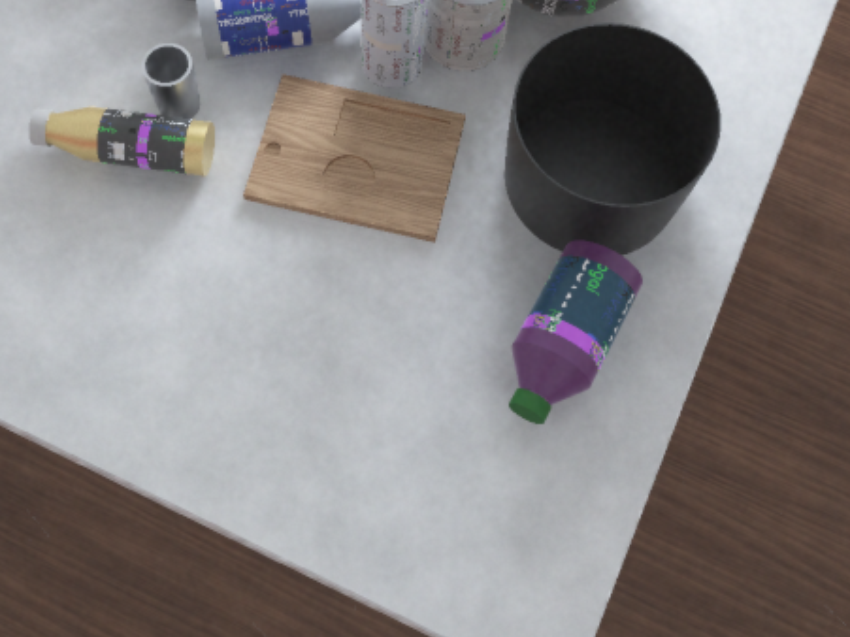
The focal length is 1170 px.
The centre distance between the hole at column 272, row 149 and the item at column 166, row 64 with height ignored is 96 mm.
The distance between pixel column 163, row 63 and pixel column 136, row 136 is 72 mm.
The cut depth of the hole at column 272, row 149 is 4 mm.
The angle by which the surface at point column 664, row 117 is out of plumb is 3°.
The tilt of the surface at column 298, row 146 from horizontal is 0°.
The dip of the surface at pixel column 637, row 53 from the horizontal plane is 88°.
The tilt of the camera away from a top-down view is 19°.
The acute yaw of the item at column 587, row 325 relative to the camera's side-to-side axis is 61°.
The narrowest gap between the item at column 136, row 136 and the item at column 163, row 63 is 8 mm.
